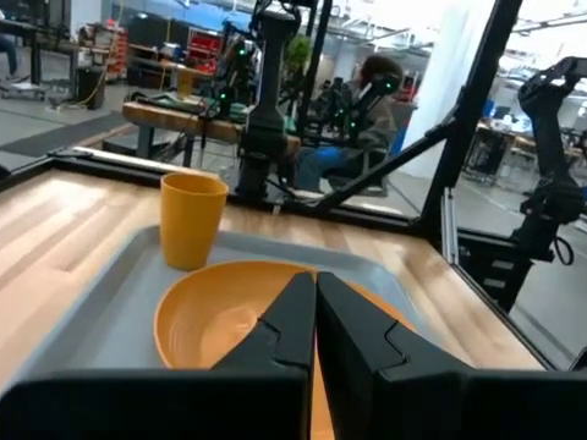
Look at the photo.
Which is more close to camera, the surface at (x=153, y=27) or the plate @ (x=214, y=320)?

The plate @ (x=214, y=320).

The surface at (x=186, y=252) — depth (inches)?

18.4 inches.

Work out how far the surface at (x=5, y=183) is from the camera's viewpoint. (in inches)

22.8 inches.

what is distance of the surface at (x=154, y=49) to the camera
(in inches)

195.9 inches.

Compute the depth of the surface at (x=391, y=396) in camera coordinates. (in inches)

2.1 inches.

